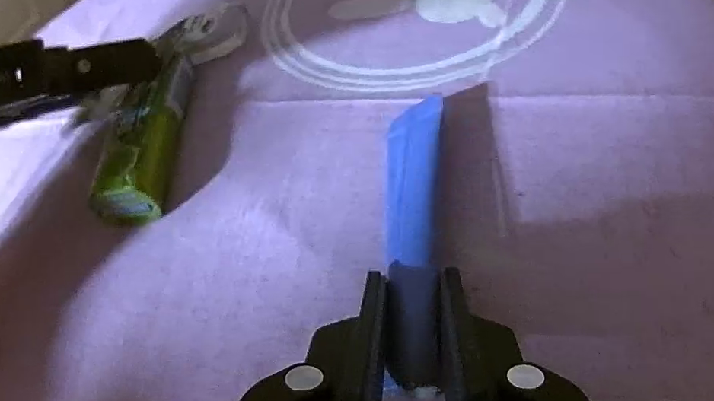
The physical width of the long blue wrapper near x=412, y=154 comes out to 14 mm.
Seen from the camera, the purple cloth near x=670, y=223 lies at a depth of 132 mm.
